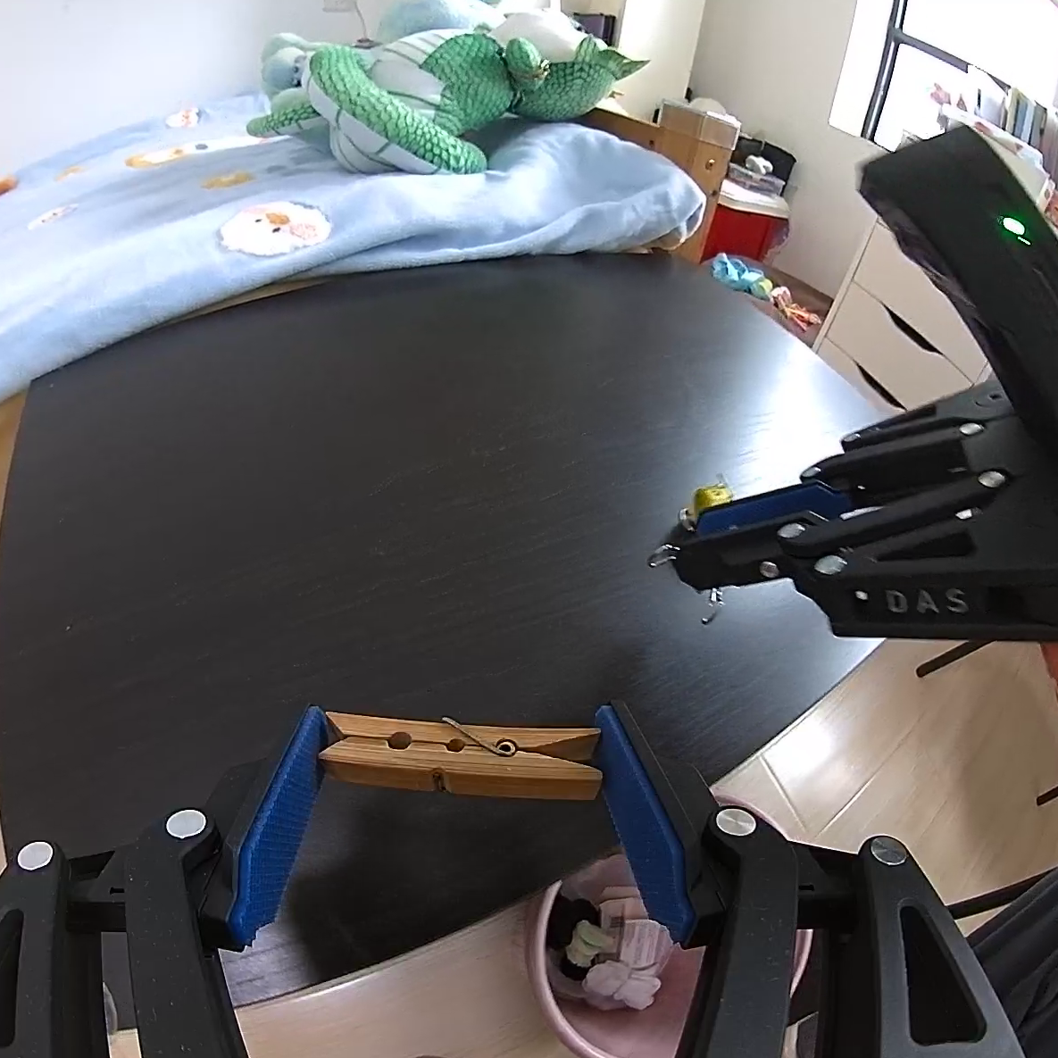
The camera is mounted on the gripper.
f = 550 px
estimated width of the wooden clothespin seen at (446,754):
0.015 metres
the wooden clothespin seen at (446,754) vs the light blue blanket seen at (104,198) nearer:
the wooden clothespin
